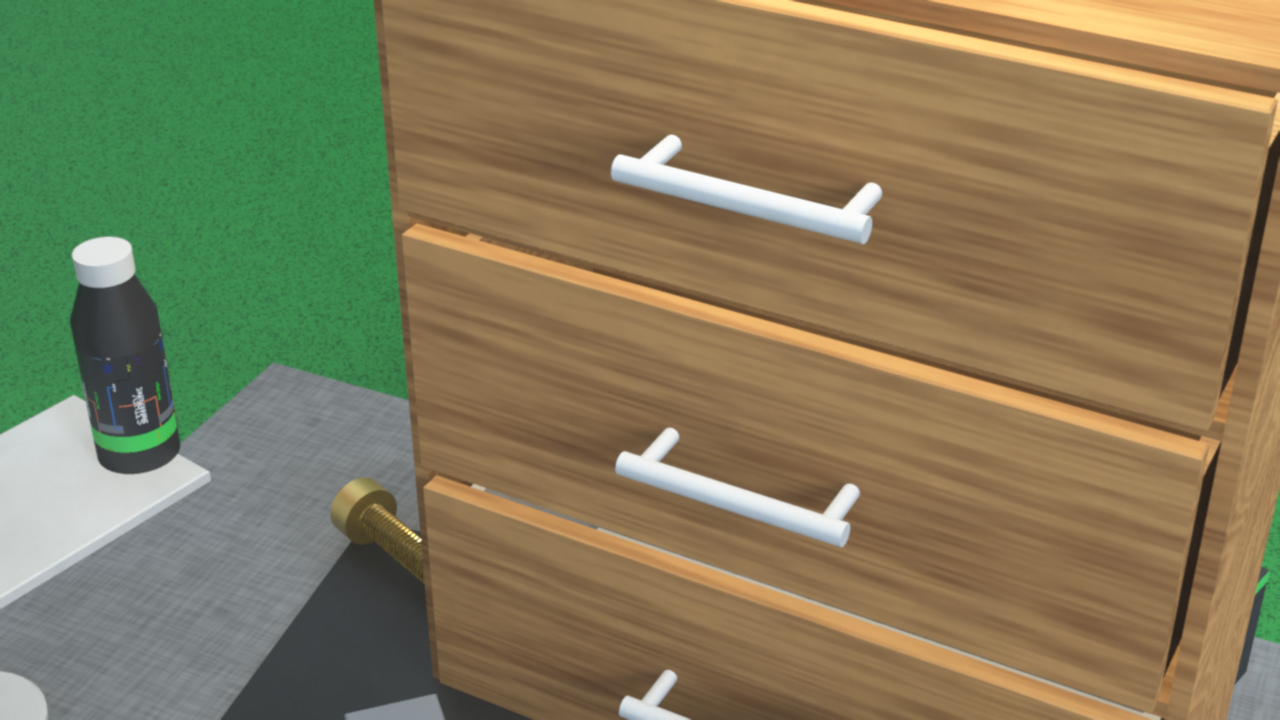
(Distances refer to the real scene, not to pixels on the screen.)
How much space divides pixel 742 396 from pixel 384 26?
0.229 meters

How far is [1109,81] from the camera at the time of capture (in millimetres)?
684

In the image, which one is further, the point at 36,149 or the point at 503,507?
the point at 36,149

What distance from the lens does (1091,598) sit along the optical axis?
80.4 centimetres

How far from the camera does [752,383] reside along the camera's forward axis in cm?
83.6

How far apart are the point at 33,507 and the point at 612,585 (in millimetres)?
318

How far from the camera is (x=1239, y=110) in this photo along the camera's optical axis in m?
0.665

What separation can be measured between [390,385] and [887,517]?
5.683 feet

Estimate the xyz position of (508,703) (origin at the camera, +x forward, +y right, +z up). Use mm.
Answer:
(1034, -72, -188)

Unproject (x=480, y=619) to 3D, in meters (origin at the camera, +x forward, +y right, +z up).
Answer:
(1.010, -0.085, -0.139)

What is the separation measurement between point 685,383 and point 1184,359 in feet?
0.754

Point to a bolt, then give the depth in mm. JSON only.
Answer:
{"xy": [376, 522], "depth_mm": 1151}

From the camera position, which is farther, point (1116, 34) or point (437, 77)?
point (437, 77)

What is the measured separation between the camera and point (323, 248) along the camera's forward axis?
2817 mm

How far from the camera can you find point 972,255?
748 millimetres

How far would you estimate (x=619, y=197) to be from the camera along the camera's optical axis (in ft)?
2.694

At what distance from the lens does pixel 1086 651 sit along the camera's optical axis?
0.819 metres

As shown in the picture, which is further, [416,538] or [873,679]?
[416,538]
